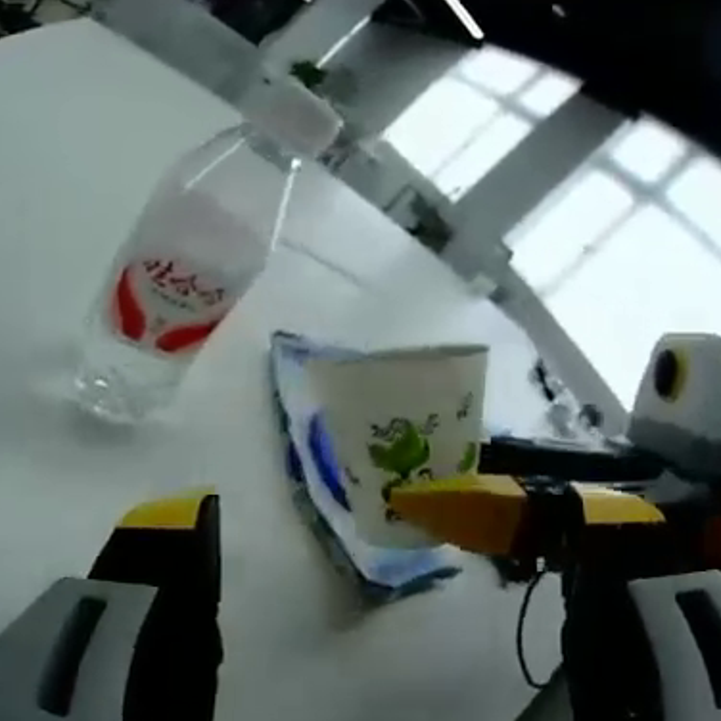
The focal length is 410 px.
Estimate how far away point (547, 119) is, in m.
2.963
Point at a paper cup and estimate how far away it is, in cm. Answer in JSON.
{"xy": [403, 407], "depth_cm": 14.3}
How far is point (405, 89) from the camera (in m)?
4.108
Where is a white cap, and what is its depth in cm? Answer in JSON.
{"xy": [280, 104], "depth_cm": 11.7}
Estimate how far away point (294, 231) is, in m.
0.557
